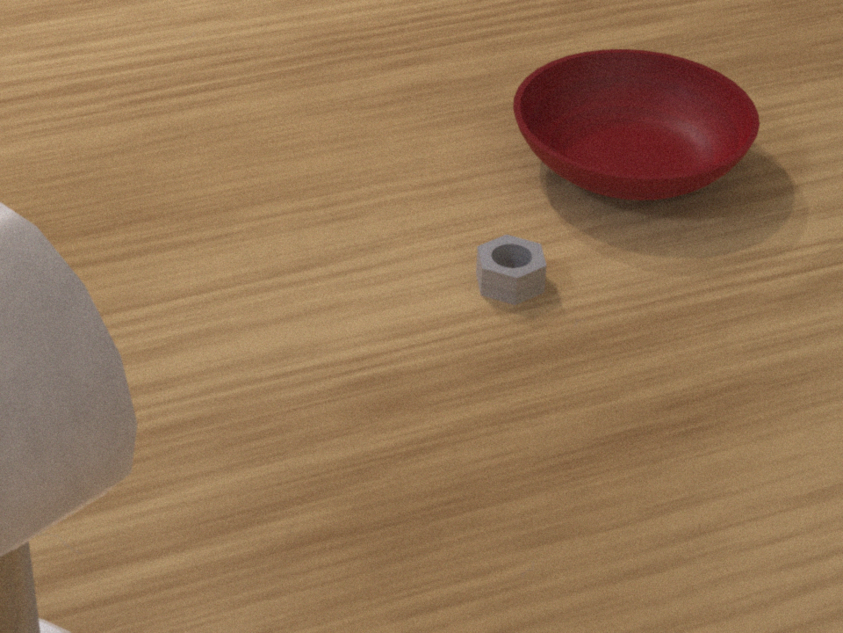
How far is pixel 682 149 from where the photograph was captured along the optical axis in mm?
869

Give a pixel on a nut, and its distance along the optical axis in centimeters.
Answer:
[510, 269], 77.8 centimeters

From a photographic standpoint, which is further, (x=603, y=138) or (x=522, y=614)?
(x=603, y=138)

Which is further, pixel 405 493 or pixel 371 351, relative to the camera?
pixel 371 351

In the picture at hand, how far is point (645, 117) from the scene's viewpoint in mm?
885

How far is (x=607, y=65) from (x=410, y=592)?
32.2cm

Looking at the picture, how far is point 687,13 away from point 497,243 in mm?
241

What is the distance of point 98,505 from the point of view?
2.243ft

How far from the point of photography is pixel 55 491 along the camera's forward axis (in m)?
0.479

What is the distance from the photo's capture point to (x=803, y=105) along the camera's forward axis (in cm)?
90.9

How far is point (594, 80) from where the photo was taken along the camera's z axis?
2.911 ft

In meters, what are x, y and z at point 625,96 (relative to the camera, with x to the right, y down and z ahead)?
(0.092, -0.099, 0.889)

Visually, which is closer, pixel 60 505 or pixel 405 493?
pixel 60 505

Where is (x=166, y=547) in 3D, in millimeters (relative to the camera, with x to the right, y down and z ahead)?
(-86, 78, 669)

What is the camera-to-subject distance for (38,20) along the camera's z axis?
95.0cm

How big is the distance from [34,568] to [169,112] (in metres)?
0.289

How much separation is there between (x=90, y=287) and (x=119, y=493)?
121mm

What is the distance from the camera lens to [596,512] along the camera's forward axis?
0.689m
